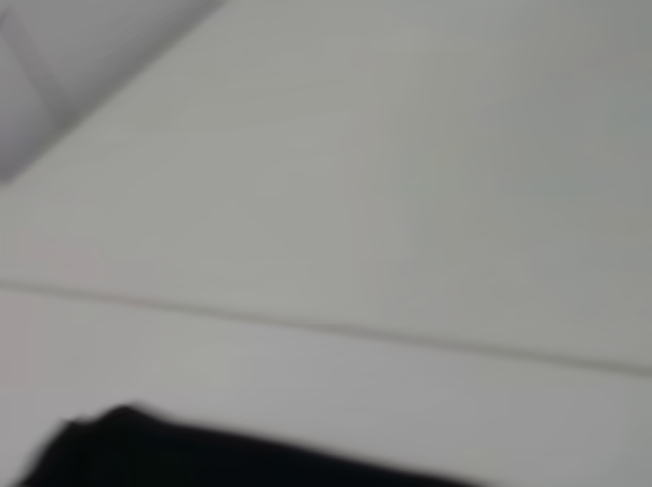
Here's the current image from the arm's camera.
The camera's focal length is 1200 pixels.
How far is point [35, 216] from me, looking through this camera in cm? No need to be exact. Around 84 cm.
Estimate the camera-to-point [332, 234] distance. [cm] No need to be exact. Around 64 cm.
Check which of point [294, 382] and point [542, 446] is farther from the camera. Point [294, 382].
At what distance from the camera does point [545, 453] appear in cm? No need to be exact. Around 44 cm.
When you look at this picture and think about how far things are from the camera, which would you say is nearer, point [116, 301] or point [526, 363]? Point [526, 363].
